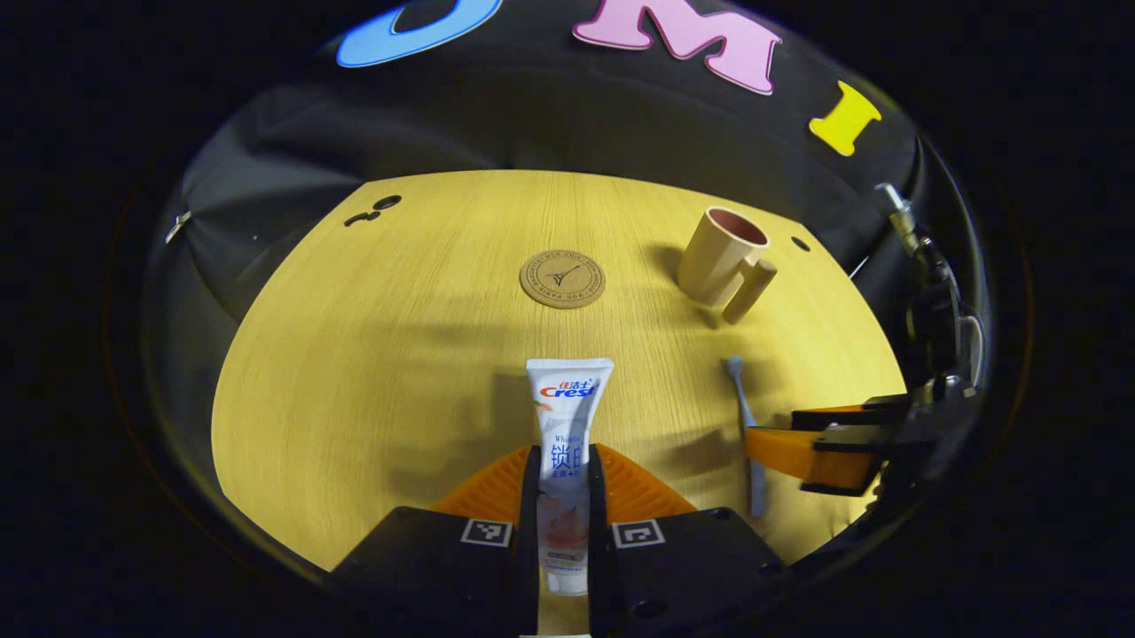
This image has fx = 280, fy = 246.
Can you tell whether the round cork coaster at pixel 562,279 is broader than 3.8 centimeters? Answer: yep
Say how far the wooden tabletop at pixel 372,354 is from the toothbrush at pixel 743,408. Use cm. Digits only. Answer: 34.3
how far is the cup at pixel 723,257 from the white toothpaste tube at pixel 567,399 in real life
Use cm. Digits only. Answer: 22.2
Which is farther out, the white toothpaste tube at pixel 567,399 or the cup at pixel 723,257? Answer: cup
